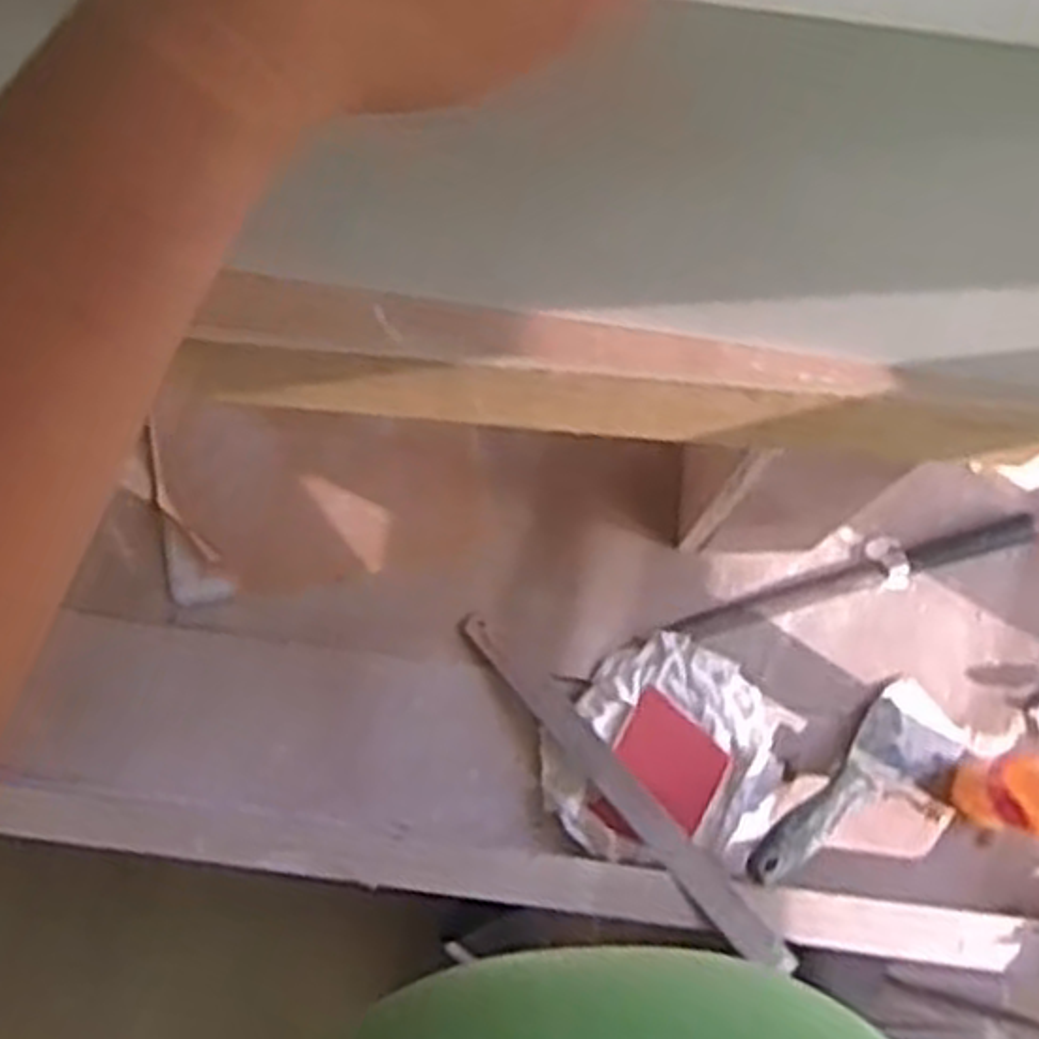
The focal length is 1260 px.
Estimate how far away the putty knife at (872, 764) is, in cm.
95.6
